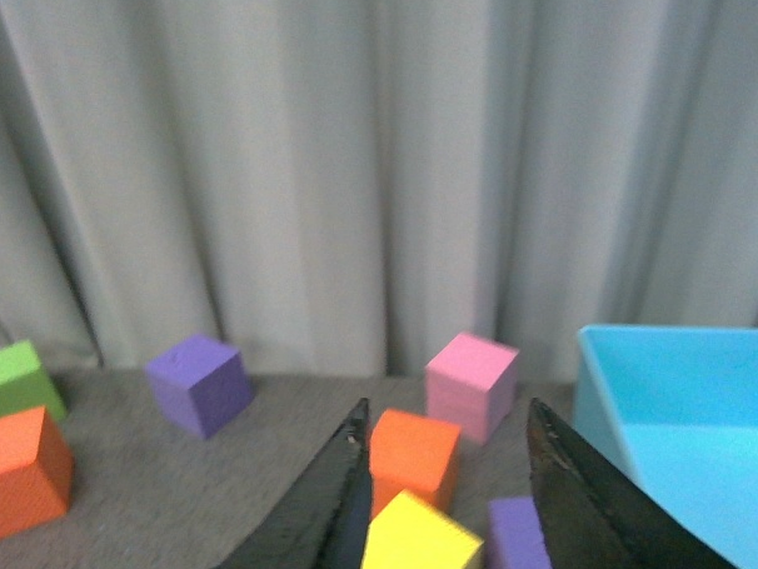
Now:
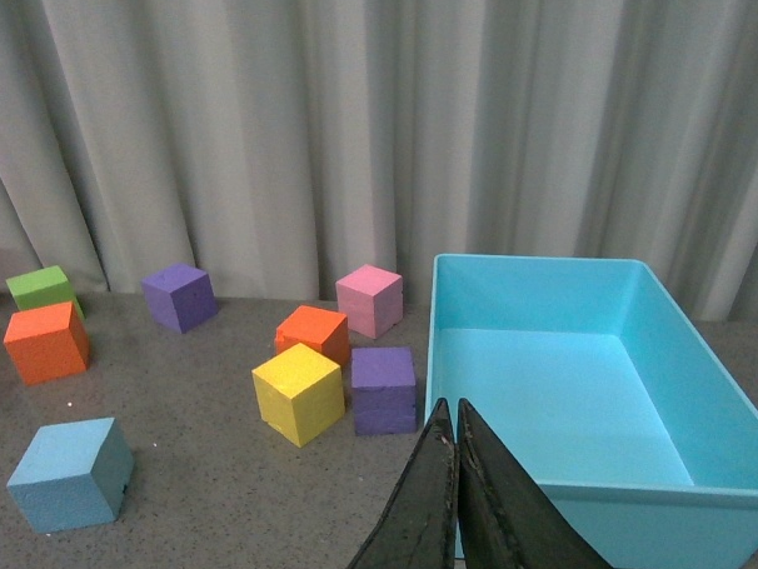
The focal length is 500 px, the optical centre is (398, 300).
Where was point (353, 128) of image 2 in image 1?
[453, 144]
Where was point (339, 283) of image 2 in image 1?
[431, 366]
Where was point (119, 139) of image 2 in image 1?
[110, 167]
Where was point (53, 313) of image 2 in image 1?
[15, 431]
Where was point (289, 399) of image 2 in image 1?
out of view
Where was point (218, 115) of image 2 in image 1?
[253, 129]
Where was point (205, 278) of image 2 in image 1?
[235, 358]
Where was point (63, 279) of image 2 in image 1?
[34, 365]
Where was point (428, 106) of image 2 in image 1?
[554, 111]
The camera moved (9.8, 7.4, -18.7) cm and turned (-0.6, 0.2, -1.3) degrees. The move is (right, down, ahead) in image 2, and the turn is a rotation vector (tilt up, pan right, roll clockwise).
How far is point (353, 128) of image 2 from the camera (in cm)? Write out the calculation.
In image 1: (453, 144)
Lens distortion: small
Without the rotation = (453, 144) rotated by (0.6, -0.2, 1.3) degrees = (455, 140)
Disparity in x = 455 - 353 = 102 px
Pixels from centre = 455 - 398 = 57 px
Depth = (focal length * move right - pixels from centre * move ahead) / disparity = (500 * 9.8 - 57 * (-18.7)) / 102 = (4900 - (-1065.9)) / 102 = 5965.9 / 102 = 58.5 cm
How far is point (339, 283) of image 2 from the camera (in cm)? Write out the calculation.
In image 1: (431, 366)
Lens distortion: small
Without the rotation = (431, 366) rotated by (0.6, -0.2, 1.3) degrees = (428, 361)
Disparity in x = 428 - 339 = 89 px
Pixels from centre = 428 - 398 = 30 px
Depth = (focal length * move right - pixels from centre * move ahead) / disparity = (500 * 9.8 - 30 * (-18.7)) / 89 = (4900 - (-561)) / 89 = 5461 / 89 = 61.4 cm
